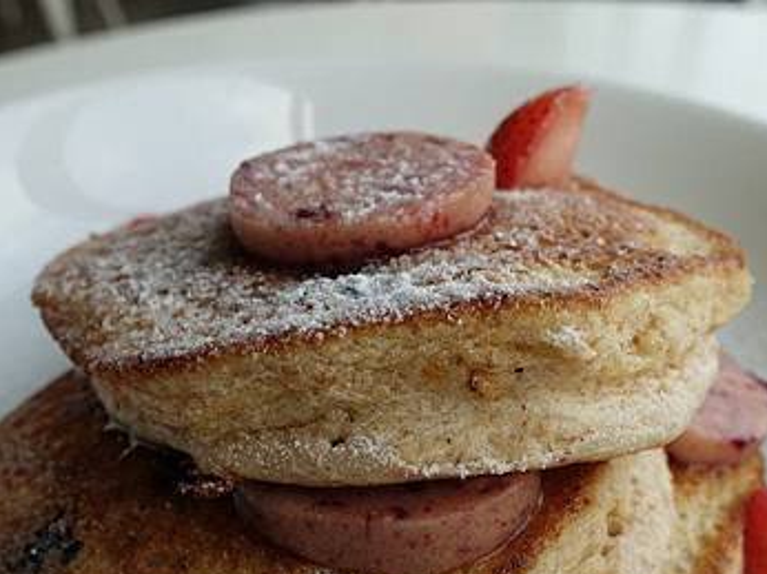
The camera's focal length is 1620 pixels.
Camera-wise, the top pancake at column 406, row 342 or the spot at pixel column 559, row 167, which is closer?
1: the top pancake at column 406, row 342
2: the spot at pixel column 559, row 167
1: the top pancake at column 406, row 342
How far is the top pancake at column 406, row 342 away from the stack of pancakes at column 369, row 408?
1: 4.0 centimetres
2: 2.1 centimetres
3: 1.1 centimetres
3: 1.1 centimetres
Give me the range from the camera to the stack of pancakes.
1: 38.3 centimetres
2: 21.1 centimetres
2: 21.1 centimetres
